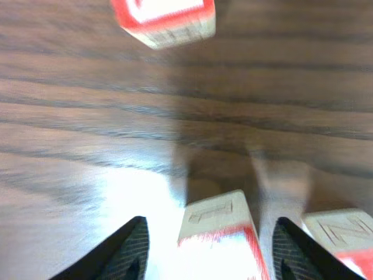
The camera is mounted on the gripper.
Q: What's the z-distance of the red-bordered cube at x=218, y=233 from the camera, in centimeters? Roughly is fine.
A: 9
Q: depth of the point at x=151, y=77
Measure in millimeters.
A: 112
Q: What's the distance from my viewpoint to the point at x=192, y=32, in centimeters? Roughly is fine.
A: 10
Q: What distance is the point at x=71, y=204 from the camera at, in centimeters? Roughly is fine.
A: 13
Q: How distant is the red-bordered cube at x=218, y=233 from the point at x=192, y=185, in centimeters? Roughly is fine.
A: 3
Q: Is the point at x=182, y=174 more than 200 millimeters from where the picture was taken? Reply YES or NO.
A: NO
